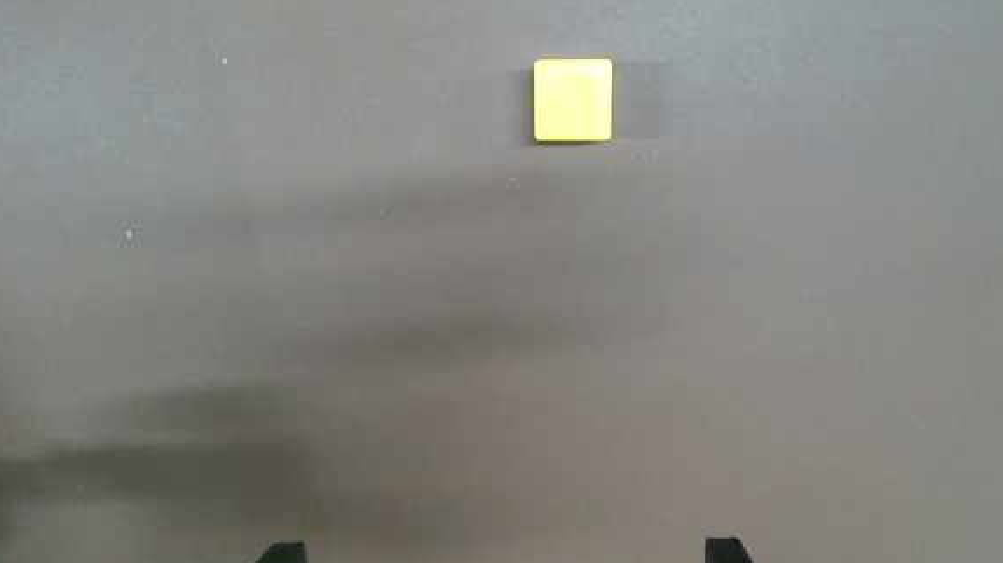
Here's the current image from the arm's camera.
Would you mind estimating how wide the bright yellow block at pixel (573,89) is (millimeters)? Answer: 50 mm
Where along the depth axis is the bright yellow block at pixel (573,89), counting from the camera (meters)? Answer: 0.435 m
